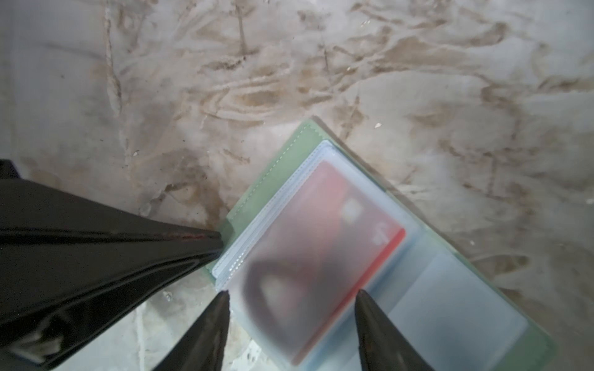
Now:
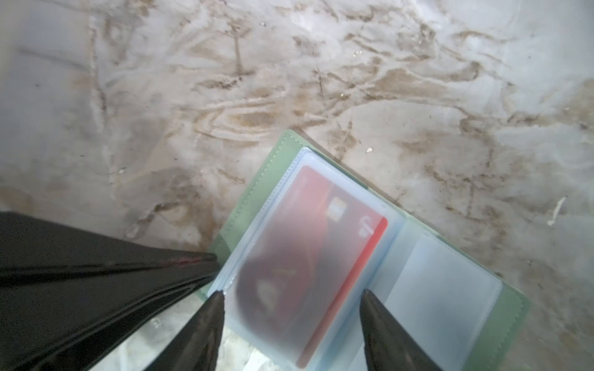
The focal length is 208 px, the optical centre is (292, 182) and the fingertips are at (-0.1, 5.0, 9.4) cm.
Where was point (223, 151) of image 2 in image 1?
[229, 131]
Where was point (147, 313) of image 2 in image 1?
[155, 283]
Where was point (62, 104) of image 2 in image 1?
[82, 92]
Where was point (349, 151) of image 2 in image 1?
[356, 127]
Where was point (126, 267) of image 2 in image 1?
[131, 237]
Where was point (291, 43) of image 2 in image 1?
[295, 18]
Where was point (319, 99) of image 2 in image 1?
[324, 74]
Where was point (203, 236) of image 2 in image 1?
[210, 216]
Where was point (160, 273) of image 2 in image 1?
[163, 245]
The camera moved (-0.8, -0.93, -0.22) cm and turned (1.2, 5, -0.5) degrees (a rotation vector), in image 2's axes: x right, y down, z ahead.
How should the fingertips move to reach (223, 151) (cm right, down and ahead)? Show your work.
In image 1: (229, 131)
Lens distortion: small, but non-square pixels can throw off triangulation
Depth by eye ≈ 12.9 cm
Right of the camera = (x − centre x) × depth / focal length = (223 − 292) × 12.9 / 208 = -4.3 cm
Down from the camera = (y − centre y) × depth / focal length = (151 − 182) × 12.9 / 208 = -1.9 cm
Offset = (right, down, depth) − fingertips = (-4.3, -1.9, 12.9) − (-0.1, 5.0, 9.4) = (-4.2, -6.9, 3.5) cm
Between the fingers? no
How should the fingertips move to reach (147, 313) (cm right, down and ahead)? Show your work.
In image 1: (155, 283)
Lens distortion: small
Without the rotation = (155, 283) rotated by (-1.2, -5, 0.5) degrees = (125, 294)
Parallax in x = 125 − 147 = -22 px
Pixels from centre = 125 − 292 = -167 px
Depth = (focal length × move right − pixels from centre × move ahead) / parallax = (208 × (-0.8) − (-167) × (-0.22)) / (-22) = (-166.4 − 36.74) / (-22) = -203.14 / (-22) = 9.2 cm
Right of the camera ≈ -6.4 cm
Down from the camera ≈ 5.4 cm
Offset = (right, down, depth) − fingertips = (-6.4, 5.4, 9.2) − (-0.1, 5.0, 9.4) = (-6.3, 0.4, -0.2) cm
Between the fingers? no
